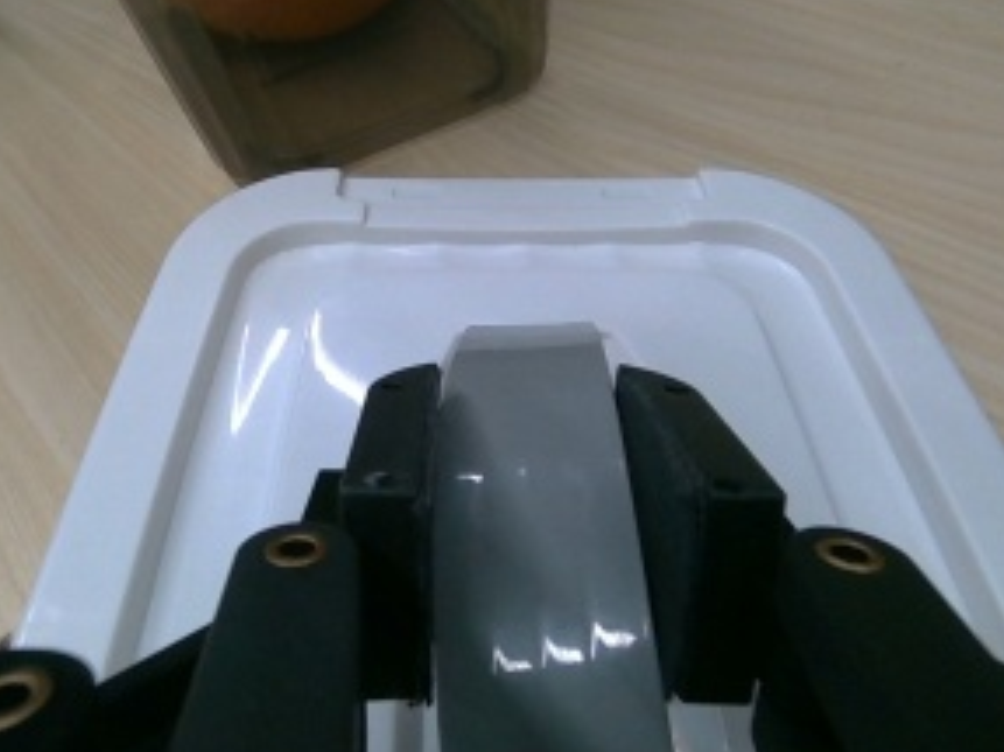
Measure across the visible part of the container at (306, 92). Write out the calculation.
True size ≈ 12.7 cm
Edge pixels: (159, 66), (540, 66)
Size in pixels = 540 − 159 = 381 px
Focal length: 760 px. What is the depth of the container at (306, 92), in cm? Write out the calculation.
Depth = focal length × true size ÷ size in pixels = 760 × 12.7 ÷ 381 = 25.3 cm
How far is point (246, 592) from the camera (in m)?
0.060
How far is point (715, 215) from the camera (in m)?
0.173
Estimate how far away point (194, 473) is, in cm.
12.7
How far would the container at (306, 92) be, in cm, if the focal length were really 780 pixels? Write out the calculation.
Depth = focal length × true size ÷ size in pixels = 780 × 12.7 ÷ 381 = 26.0 cm
